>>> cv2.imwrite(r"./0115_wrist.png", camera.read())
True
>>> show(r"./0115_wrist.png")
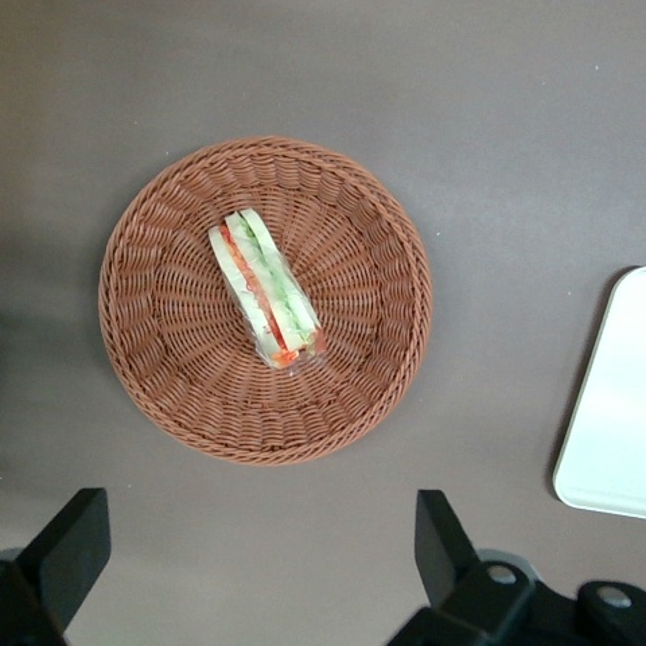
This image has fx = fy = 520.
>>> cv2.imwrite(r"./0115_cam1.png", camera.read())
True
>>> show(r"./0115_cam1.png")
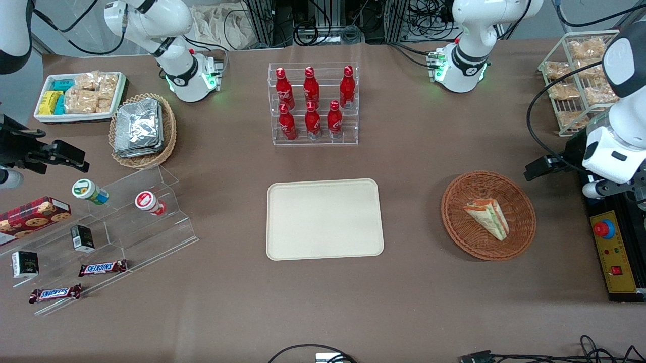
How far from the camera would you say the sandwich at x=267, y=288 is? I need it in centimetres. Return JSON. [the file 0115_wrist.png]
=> {"value_cm": 41.9}
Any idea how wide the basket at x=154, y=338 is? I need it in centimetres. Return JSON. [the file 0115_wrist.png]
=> {"value_cm": 29.3}
